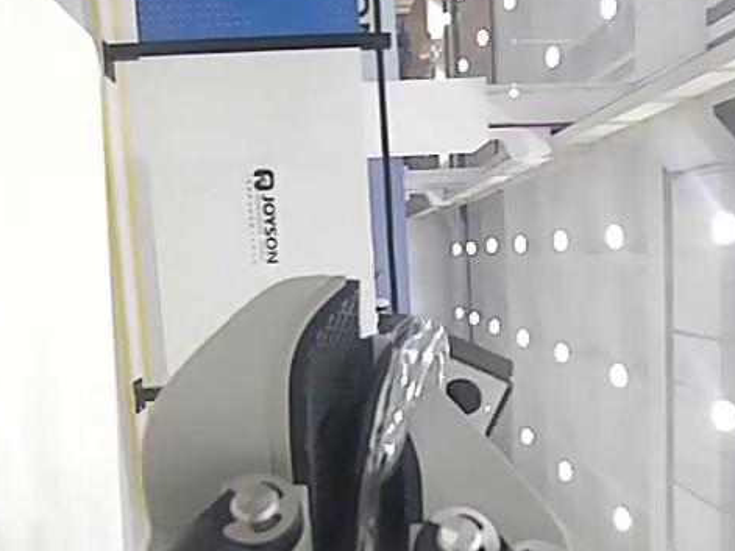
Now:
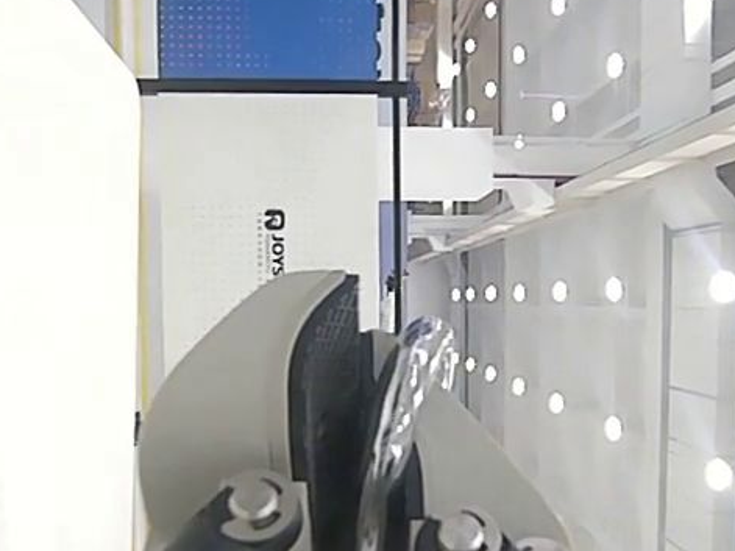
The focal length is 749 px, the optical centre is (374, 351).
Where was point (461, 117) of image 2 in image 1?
[453, 68]
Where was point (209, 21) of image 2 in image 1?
out of view
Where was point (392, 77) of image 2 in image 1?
[375, 29]
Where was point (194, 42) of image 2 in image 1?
[172, 3]
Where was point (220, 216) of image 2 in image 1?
[208, 178]
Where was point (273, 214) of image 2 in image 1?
[263, 174]
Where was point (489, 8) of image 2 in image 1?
out of view
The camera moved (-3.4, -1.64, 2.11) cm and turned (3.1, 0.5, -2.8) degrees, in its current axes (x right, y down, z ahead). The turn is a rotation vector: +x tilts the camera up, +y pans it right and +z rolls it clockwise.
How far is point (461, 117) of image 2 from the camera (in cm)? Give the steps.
In image 1: (453, 68)
Lens distortion: small
Corrected for the turn = (453, 68) rotated by (-3.1, -0.5, 2.8) degrees = (457, 118)
Parallax in x = 457 - 461 = -4 px, too small to triangulate
Depth ≈ 882.1 cm
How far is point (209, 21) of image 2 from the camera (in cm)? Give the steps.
In image 1: out of view, so can't triangulate
Depth ≈ 294.4 cm
